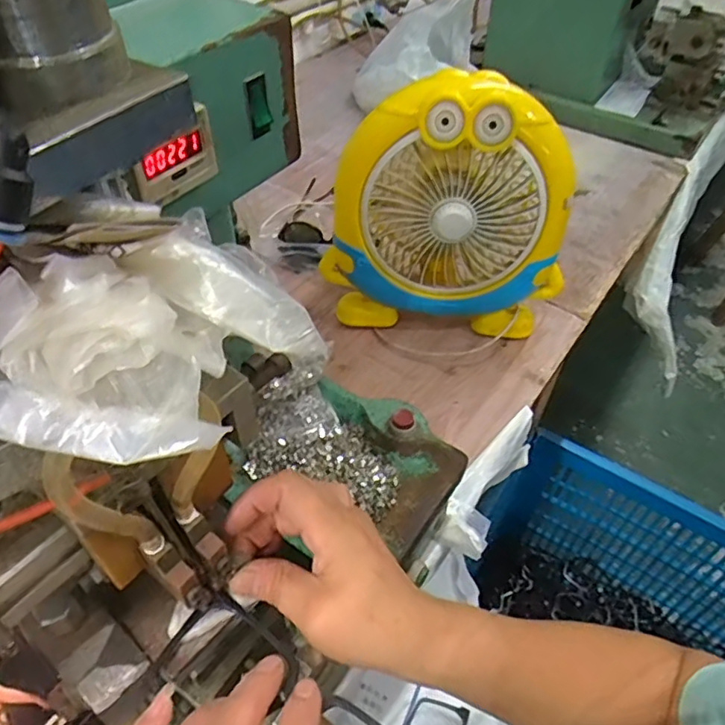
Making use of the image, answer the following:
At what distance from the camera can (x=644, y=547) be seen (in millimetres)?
1060

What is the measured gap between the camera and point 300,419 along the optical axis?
51.4cm

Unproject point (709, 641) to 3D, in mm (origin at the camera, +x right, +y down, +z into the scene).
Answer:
(647, 519, 1090)

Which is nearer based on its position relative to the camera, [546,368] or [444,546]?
[444,546]

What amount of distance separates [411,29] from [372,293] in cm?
63.2

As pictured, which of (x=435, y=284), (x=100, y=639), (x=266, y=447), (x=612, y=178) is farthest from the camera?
(x=612, y=178)

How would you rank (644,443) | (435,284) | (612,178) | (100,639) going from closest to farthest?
1. (100,639)
2. (435,284)
3. (612,178)
4. (644,443)

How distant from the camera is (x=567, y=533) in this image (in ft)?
3.800

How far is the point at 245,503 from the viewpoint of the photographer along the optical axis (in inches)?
11.47

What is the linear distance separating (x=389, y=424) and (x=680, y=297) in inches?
69.03

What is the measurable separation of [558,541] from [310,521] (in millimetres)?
1041

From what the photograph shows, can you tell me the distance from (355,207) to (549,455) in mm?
648

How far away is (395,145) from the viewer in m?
0.550

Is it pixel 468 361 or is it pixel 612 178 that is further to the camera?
pixel 612 178

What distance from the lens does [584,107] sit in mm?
1078

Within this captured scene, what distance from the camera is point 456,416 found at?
2.041ft

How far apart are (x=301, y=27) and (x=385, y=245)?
82.4 cm

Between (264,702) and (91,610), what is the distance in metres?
0.101

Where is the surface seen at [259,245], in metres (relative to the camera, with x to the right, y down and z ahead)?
(-0.143, -0.164, 0.815)

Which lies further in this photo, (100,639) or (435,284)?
(435,284)

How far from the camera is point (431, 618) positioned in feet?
0.940

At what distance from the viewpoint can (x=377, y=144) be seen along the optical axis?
56.5 centimetres

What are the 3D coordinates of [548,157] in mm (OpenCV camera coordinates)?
(179, -198, 564)
